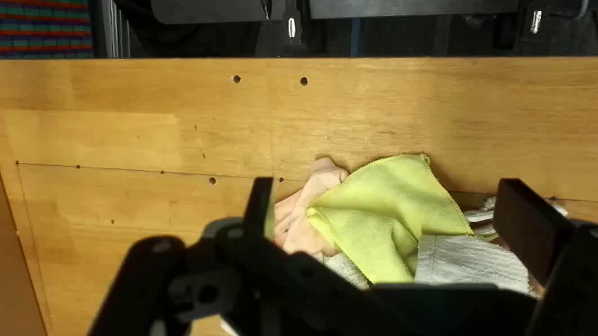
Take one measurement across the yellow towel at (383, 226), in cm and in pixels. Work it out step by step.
True size ≈ 11.8 cm
Opposite edges: (345, 253), (441, 186)
Size in pixels = √((441 - 345)² + (253 - 186)²) = 117 px
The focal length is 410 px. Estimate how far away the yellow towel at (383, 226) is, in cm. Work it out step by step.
Depth = focal length · true size / size in pixels = 410 · 11.8 / 117 = 41.4 cm
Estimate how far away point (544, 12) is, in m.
0.37
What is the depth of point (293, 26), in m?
0.41
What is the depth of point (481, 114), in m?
0.42
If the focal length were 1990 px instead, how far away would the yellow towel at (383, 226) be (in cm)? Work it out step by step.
Depth = focal length · true size / size in pixels = 1990 · 11.8 / 117 = 200.7 cm
